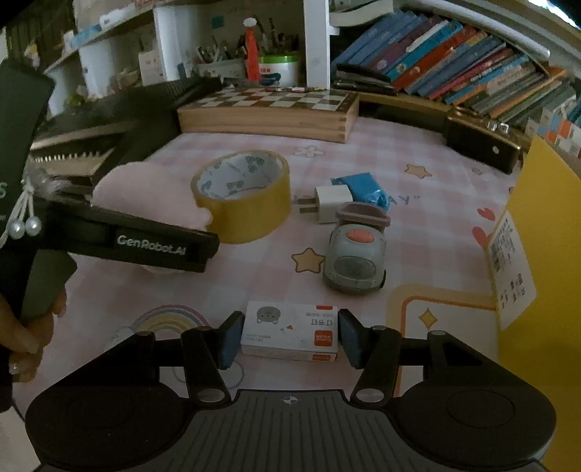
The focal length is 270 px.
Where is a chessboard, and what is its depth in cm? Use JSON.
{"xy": [325, 115], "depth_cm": 32.6}
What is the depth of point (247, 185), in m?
0.268
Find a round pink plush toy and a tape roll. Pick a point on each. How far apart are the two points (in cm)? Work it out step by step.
Round pink plush toy: pixel (138, 189), depth ≈ 16.2 cm
Tape roll: pixel (259, 208), depth ≈ 20.5 cm
Difference in the image plane ≈ 8.1 cm
Depth difference = 20.5 − 16.2 = 4.3 cm
Straight-line distance = √(difference in the image plane² + depth difference²) = √(8.1² + 4.3²) = 9.2 cm
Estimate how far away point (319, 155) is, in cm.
32.1
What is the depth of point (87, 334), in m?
0.156
